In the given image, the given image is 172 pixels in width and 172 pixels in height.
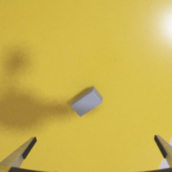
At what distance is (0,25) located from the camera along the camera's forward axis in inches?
7.97

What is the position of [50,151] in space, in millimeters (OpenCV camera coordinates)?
(-70, 124, 265)

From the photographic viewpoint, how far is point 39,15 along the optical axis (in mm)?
191

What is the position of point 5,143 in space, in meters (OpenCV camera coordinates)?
(-0.175, 0.118, 0.278)

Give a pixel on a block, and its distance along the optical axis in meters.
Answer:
[87,101], 0.199 meters

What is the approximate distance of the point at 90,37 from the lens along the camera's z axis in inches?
7.59

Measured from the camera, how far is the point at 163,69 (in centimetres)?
19.1

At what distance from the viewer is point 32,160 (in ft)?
0.924

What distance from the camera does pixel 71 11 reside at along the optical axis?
0.185 m

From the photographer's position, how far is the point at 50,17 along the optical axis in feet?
0.627

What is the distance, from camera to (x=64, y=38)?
19.7 cm
